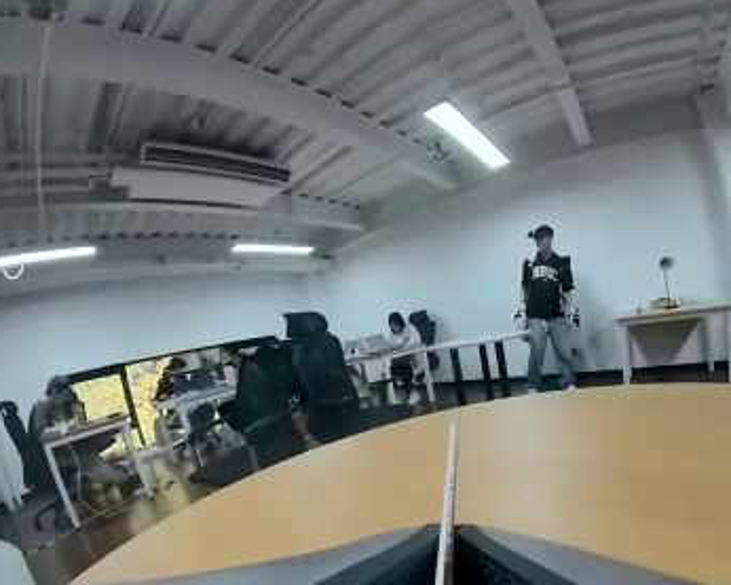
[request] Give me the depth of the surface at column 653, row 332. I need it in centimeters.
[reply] 253.5cm or so.
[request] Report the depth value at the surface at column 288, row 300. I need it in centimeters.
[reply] Roughly 648.1cm.
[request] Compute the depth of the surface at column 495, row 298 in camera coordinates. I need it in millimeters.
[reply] Somewhere near 3971mm.
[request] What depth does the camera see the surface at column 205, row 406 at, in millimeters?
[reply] Somewhere near 4021mm.
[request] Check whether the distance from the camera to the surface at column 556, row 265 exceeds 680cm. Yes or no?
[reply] No.
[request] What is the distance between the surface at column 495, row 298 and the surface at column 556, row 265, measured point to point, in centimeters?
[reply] 124.0cm
